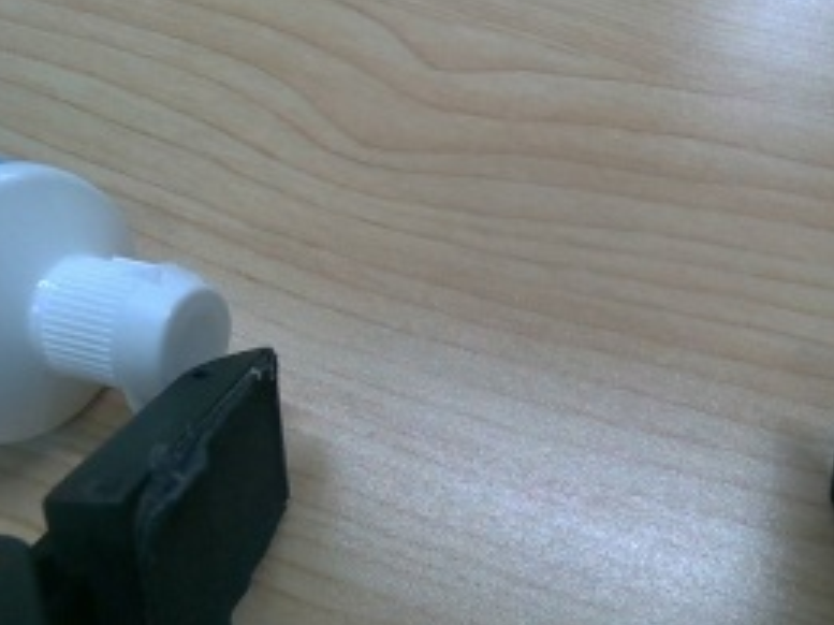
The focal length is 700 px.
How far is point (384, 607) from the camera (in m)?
0.096
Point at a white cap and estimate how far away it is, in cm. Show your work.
Pixel: (130, 317)
Endpoints: (44, 284), (204, 360)
Size in the image = sqrt((204 - 44)^2 + (360 - 284)^2) = 177 px
Real size ≈ 2.2 cm
Depth = focal length * real size / size in the image = 700 * 2.2 / 177 = 8.7 cm
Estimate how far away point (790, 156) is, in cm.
13.4
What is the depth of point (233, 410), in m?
0.073
